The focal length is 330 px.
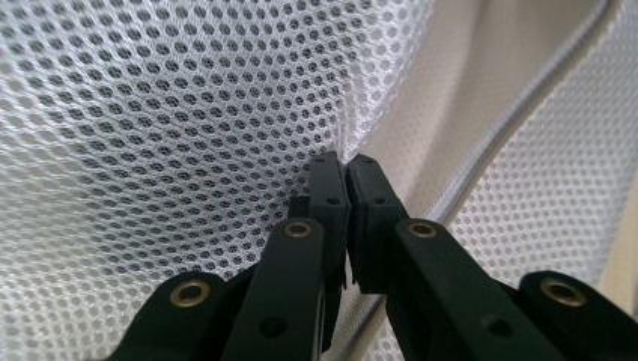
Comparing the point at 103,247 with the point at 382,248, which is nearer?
the point at 382,248

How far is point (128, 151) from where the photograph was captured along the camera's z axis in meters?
0.099

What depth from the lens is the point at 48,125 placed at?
93mm

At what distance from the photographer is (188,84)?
97mm

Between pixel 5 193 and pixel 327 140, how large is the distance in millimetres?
97

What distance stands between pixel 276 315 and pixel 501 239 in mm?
119

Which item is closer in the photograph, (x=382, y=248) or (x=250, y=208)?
(x=382, y=248)

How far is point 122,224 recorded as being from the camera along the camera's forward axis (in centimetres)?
10.3

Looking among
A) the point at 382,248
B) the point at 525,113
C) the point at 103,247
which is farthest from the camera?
the point at 525,113

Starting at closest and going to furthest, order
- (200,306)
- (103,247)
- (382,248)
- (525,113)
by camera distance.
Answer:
1. (200,306)
2. (382,248)
3. (103,247)
4. (525,113)

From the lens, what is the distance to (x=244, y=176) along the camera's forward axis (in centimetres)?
11.2

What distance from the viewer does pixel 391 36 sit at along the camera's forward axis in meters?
0.105

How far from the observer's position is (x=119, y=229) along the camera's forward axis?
103 millimetres

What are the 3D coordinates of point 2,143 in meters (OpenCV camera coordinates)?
(-0.089, -0.010, 0.091)

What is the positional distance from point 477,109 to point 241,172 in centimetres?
11.5

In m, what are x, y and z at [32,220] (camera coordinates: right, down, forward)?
(-0.092, 0.013, 0.104)

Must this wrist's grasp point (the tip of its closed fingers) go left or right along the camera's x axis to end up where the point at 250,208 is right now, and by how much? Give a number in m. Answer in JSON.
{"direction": "left", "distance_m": 0.034}

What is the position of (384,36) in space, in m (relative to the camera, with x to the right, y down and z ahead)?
(0.021, -0.046, 0.105)

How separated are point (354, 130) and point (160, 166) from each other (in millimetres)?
65

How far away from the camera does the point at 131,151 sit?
99mm

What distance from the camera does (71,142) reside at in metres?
0.094

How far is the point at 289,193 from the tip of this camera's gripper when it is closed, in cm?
2.1

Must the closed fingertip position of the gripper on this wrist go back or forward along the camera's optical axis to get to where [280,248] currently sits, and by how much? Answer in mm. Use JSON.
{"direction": "back", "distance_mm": 46}

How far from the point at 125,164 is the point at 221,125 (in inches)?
1.23

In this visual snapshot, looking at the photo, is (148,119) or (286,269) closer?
(286,269)

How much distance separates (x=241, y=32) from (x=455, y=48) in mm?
104

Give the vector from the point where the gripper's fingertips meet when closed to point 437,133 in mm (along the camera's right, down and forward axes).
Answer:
(43, -29, 31)
